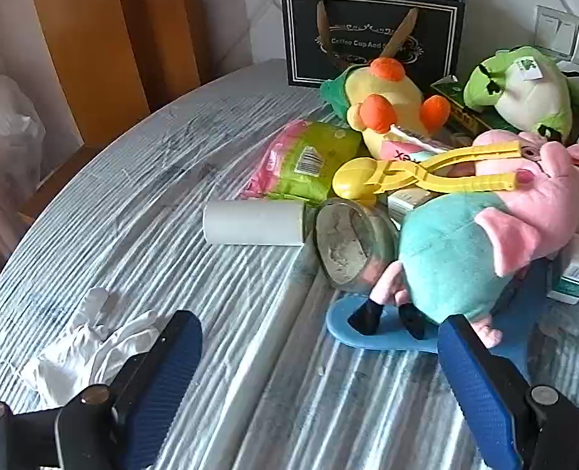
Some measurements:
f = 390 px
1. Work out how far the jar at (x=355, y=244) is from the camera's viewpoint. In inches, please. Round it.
Its depth is about 13 in.
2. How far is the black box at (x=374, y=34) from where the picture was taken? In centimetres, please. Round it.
That's 50 cm.
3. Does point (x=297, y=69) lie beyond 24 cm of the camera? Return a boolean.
true
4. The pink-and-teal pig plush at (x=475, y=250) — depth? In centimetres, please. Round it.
Roughly 26 cm.
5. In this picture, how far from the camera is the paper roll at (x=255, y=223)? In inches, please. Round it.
It's roughly 14 in from the lens.
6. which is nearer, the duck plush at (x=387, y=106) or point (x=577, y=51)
The duck plush at (x=387, y=106).
